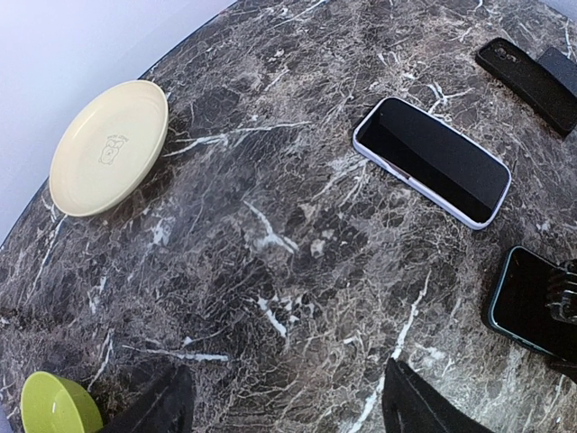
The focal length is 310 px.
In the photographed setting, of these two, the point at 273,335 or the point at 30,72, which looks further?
the point at 30,72

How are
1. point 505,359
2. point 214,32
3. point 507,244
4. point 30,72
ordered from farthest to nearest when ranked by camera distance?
point 214,32
point 30,72
point 507,244
point 505,359

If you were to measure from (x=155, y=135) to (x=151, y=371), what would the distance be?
0.26 meters

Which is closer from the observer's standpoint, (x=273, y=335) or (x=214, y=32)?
(x=273, y=335)

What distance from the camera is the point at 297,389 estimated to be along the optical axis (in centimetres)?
22.4

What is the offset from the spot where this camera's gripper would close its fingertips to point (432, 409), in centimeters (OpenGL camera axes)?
(3.4, 0.7, 3.3)

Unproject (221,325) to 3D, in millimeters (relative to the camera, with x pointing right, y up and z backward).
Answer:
(-52, -93, -256)

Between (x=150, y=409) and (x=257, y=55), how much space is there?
40.0 centimetres

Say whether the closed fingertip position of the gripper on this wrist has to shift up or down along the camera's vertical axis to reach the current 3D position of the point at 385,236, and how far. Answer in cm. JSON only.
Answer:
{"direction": "up", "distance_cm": 3.8}

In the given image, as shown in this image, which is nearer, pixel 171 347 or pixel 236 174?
pixel 171 347

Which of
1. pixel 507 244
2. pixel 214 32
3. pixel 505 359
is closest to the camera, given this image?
pixel 505 359

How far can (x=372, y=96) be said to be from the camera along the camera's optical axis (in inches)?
12.07

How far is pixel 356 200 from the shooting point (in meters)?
0.27

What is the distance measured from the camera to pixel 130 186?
30.2 cm

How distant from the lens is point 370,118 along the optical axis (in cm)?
28.3

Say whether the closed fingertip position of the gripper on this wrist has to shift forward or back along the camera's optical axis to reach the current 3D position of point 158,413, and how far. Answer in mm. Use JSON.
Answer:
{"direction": "back", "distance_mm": 28}

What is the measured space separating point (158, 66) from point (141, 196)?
0.741ft

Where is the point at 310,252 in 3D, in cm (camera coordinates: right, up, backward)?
(2.5, -2.9, -26.2)

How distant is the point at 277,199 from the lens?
28.6 cm

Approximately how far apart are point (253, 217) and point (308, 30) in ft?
0.90

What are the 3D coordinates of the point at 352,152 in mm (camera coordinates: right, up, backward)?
(68, 63, -288)

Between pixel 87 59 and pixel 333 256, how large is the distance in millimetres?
431

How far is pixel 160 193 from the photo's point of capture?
12.55 inches

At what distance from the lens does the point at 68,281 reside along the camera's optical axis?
0.31m

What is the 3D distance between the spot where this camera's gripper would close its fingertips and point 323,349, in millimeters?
152

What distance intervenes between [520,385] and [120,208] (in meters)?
0.44

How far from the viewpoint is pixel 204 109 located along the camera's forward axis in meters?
0.35
